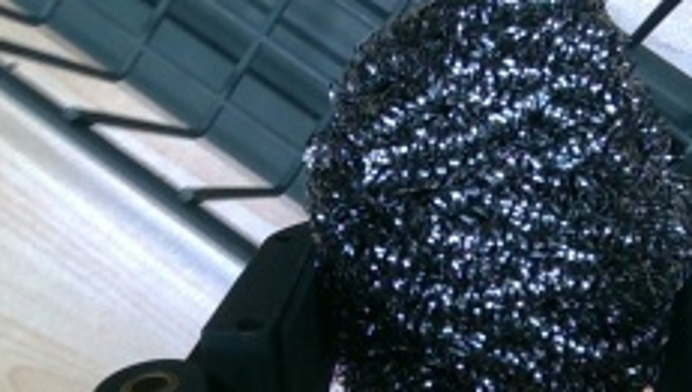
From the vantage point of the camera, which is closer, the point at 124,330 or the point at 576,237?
the point at 576,237

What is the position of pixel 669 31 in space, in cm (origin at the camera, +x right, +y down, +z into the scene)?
(10.2, -5.2, 19.8)

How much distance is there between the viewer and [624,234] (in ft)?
0.219

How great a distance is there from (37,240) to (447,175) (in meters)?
0.218

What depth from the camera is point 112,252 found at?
0.242 meters

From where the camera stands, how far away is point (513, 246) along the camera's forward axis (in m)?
0.065

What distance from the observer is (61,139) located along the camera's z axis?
24.6cm

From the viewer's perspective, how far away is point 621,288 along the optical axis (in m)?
0.067

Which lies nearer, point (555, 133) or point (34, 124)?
point (555, 133)

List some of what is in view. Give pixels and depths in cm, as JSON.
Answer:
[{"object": "steel-wool scrubber", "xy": [498, 228], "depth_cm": 6.6}]

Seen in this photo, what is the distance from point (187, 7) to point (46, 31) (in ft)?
0.221

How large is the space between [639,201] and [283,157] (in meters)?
0.152

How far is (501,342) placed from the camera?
6.6 cm

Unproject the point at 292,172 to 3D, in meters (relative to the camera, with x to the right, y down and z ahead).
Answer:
(-0.016, -0.007, 0.210)

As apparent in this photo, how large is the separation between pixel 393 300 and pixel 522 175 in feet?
0.062

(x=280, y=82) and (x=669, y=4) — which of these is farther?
(x=280, y=82)

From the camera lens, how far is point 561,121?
67 millimetres

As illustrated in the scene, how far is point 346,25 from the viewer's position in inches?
7.54
